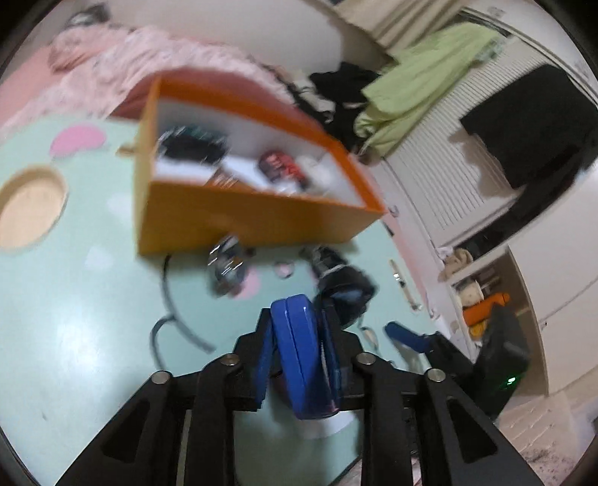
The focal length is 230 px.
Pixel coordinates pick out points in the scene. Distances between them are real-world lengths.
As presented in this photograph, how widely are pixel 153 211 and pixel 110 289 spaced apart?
0.053m

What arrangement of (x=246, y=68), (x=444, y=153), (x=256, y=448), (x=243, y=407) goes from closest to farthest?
(x=243, y=407) → (x=256, y=448) → (x=246, y=68) → (x=444, y=153)

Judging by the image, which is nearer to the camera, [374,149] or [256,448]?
[256,448]

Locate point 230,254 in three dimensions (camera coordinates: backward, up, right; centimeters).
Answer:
(-13.3, -0.7, -4.1)

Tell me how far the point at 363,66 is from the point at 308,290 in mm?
1493

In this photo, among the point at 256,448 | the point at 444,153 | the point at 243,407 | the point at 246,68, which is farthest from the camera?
the point at 444,153

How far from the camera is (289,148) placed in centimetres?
25.7

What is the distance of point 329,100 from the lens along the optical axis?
1.109m

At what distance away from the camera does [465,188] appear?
769 millimetres

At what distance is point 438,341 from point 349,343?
0.195m

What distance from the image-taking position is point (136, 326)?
97mm

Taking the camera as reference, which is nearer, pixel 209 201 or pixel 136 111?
pixel 209 201

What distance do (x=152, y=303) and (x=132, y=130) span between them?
0.177m

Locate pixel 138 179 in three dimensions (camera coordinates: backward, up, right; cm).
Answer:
(-11.5, 4.0, -9.9)

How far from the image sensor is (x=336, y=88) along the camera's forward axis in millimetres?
1055

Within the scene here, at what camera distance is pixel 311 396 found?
8.9cm

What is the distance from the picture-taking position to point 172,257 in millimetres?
136

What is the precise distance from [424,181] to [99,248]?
1.104 meters

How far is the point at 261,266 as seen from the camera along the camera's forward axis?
18.0 centimetres

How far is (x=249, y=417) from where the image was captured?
0.341 feet

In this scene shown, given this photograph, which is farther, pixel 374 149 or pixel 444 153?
pixel 374 149

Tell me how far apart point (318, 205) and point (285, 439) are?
0.520 feet

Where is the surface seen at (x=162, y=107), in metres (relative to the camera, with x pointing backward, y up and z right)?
(-0.150, 0.119, -0.117)
